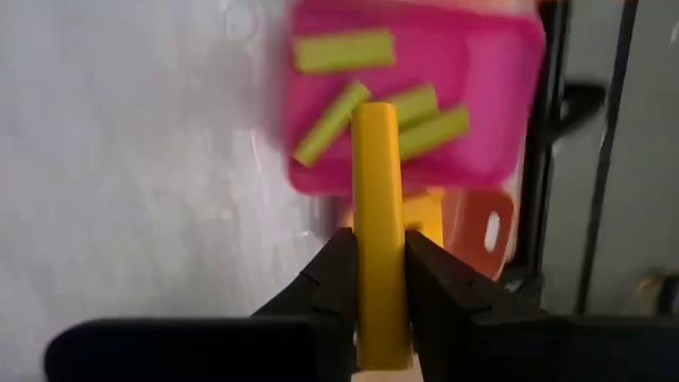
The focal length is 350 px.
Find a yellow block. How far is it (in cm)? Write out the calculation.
Pixel: (378, 197)
Edges: (356, 237), (403, 236)
Size in the image = √((403 − 356)² + (237 − 236)²) = 47 px
True size ≈ 1.3 cm
Distance = focal length × true size ÷ size in the image = 350 × 1.3 ÷ 47 = 9.7 cm
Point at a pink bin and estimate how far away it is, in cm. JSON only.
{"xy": [465, 51], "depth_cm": 30.3}
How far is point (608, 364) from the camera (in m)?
0.036
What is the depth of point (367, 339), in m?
0.090
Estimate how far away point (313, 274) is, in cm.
7.5
